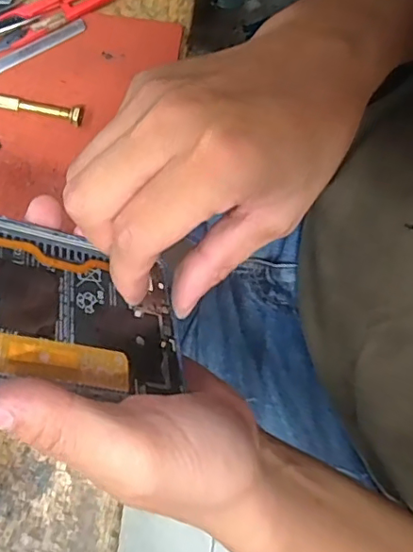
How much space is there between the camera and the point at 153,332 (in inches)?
9.70

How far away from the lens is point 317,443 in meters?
0.507

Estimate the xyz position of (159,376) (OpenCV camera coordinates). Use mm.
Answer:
(-22, 40, 237)

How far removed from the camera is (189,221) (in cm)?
19.8

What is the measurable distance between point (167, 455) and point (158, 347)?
5.7 centimetres

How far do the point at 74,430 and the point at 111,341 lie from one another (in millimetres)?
50

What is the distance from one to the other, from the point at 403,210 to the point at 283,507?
0.198 m

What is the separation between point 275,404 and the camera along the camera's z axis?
20.21 inches

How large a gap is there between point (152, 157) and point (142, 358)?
88 mm

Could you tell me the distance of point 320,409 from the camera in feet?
1.642

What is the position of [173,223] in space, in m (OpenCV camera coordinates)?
(-0.014, -0.021, 0.197)

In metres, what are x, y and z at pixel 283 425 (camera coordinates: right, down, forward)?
(0.058, 0.121, 0.511)

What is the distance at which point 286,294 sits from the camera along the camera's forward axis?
1.576 ft

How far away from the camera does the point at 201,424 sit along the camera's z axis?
210 millimetres

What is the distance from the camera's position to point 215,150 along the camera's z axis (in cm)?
18.4

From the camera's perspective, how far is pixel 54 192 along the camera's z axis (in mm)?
330
